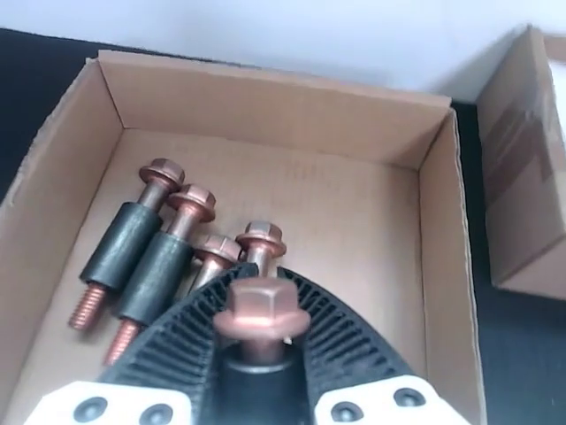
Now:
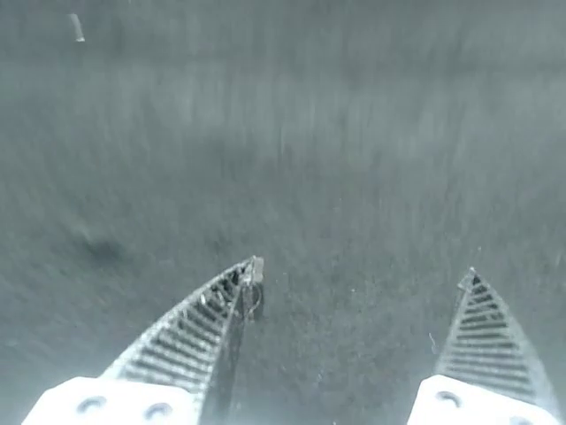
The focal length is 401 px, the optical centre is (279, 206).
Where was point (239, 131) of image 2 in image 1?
out of view
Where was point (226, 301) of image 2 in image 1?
on the gripper
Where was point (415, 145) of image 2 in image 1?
out of view
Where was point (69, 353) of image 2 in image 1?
out of view
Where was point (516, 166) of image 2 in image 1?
out of view
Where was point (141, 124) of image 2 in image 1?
out of view
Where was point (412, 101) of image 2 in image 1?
out of view
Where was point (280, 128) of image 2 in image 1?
out of view
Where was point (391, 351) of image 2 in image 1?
out of view
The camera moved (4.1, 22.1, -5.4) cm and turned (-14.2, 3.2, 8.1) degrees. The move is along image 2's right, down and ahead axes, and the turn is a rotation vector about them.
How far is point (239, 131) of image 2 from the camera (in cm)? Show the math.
Match in image 1: out of view, so can't triangulate
Depth by eye ≈ 18.3 cm
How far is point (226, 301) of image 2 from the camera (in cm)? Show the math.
Match in image 1: it moves with the camera, so can't triangulate
Depth by eye ≈ 11.0 cm
